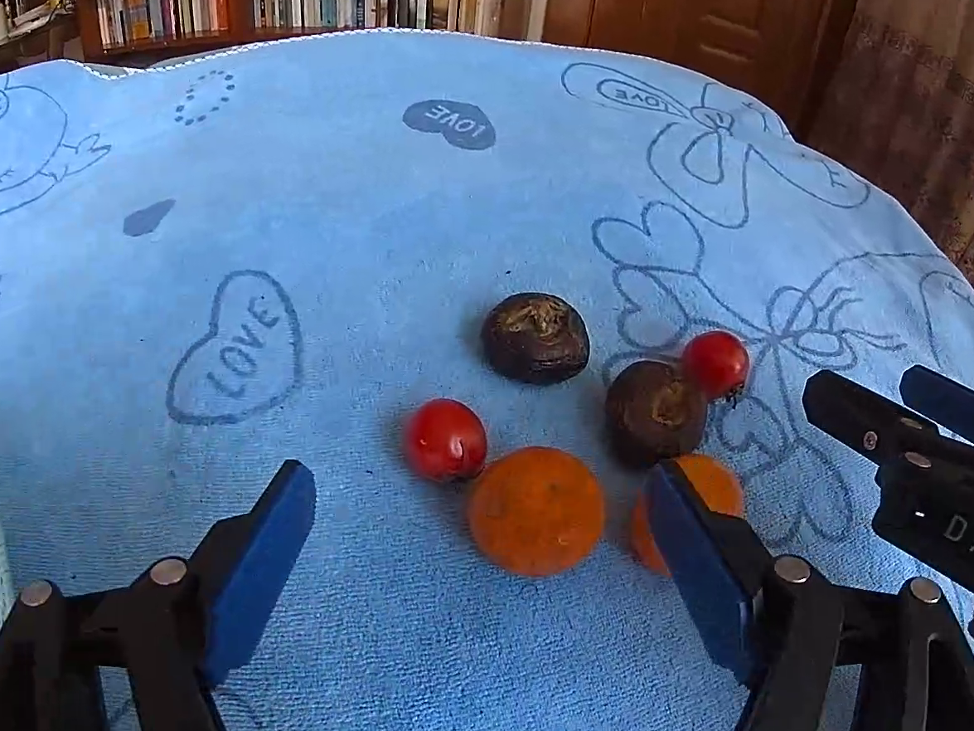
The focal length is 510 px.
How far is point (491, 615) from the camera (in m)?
0.13
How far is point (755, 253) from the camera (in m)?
0.28
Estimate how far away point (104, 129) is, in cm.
30.9
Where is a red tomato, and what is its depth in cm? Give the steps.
Position in the image: (444, 438)
Edges: (403, 440), (487, 440)
Apparent size = 487 − 403 = 84 px
Actual size ≈ 2.7 cm
Depth = focal length × actual size / apparent size = 510 × 2.7 / 84 = 16.4 cm
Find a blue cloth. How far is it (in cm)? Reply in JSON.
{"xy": [317, 187], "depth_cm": 26.8}
